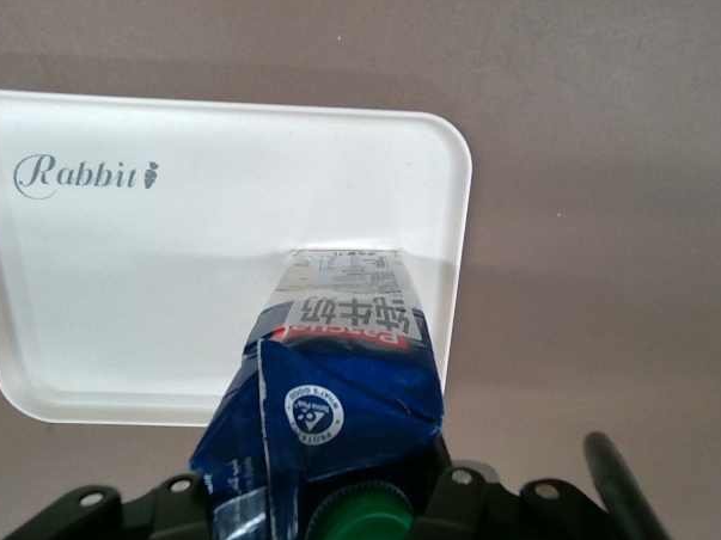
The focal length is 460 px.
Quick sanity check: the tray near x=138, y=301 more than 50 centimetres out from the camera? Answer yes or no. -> no
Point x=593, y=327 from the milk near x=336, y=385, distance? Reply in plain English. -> The distance is about 26.7 centimetres.
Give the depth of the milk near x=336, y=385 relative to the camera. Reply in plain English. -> It's about 12.5 centimetres away.
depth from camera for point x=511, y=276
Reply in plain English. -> Somewhere near 31.3 centimetres.
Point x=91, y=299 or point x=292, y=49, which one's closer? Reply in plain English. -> The closer one is point x=292, y=49.
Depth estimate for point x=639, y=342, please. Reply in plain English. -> It's 33.3 centimetres away.
